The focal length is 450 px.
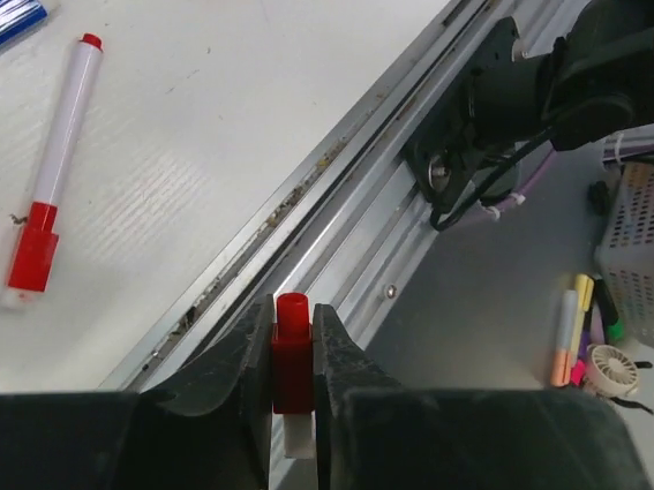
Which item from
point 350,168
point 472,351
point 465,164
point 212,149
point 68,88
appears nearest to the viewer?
point 68,88

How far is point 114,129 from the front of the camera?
19.4cm

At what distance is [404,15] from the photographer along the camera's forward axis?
32.7 cm

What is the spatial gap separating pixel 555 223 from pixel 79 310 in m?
0.51

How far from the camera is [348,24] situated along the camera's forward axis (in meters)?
0.29

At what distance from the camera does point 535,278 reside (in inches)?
20.02

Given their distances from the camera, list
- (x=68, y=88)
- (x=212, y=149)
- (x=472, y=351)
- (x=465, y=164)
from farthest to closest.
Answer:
(x=472, y=351)
(x=465, y=164)
(x=212, y=149)
(x=68, y=88)

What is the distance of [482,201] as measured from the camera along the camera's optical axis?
0.41 meters

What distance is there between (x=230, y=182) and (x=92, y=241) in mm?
74

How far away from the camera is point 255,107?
244 millimetres

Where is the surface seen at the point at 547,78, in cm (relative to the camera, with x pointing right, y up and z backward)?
(15.5, 11.6, -32.3)

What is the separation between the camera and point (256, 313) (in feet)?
0.42

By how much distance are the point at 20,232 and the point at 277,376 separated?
12.5cm

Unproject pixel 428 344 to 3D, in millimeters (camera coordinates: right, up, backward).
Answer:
(83, -81, -370)

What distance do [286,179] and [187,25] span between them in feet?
0.30

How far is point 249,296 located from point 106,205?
0.311 ft

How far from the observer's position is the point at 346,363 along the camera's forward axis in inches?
3.53

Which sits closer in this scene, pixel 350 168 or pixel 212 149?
pixel 212 149

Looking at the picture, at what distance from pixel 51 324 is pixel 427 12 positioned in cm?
32.5

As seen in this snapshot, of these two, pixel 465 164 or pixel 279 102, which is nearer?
pixel 279 102

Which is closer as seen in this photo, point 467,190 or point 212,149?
point 212,149

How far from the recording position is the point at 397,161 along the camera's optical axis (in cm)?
33.4

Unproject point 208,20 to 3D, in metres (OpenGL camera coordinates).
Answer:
(-0.058, 0.110, -0.221)
